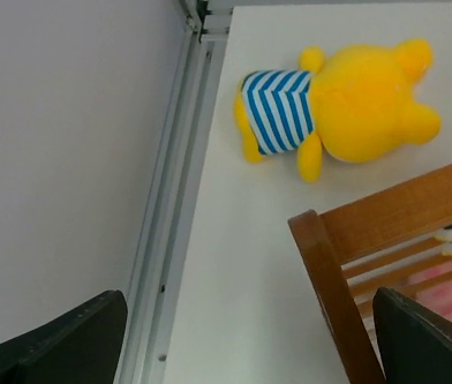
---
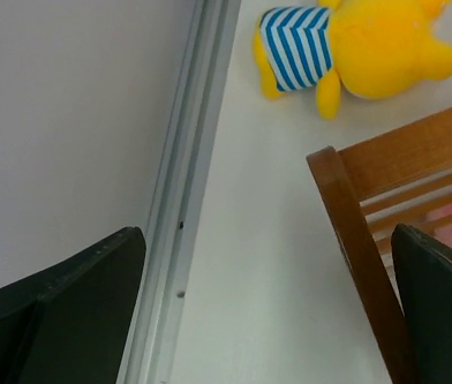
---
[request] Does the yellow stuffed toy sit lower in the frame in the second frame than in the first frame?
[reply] No.
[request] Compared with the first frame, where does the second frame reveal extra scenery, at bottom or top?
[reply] Bottom.
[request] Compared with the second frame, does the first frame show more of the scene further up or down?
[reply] Up.
